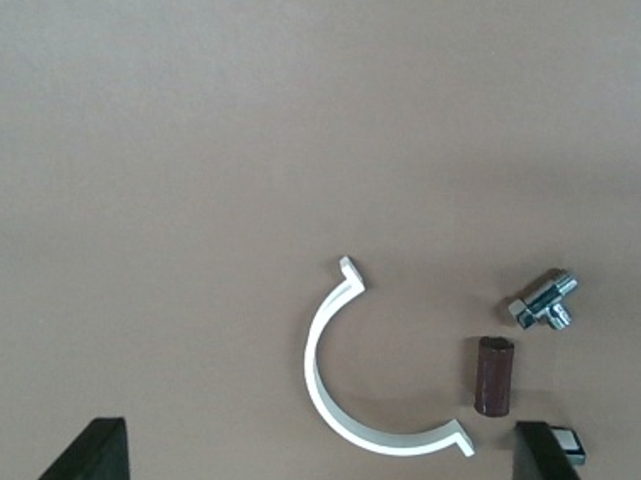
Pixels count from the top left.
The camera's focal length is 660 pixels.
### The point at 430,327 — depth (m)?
approx. 0.56 m

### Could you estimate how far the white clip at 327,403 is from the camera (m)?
approx. 0.57 m

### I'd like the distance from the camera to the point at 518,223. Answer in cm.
approx. 53 cm

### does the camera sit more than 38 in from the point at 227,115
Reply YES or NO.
NO

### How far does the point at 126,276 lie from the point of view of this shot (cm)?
approx. 56 cm

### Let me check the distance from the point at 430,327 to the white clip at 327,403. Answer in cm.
approx. 11 cm

